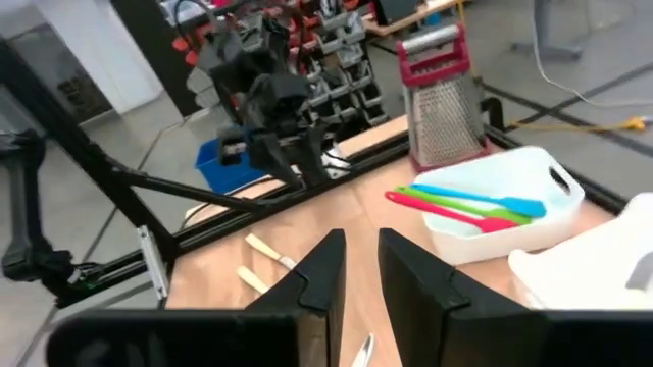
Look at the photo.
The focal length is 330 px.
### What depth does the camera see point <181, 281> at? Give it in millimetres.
Depth: 673 millimeters.

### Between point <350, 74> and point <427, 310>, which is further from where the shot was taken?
Point <350, 74>, I'd say.

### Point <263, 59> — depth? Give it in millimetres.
Close to 469 millimeters.

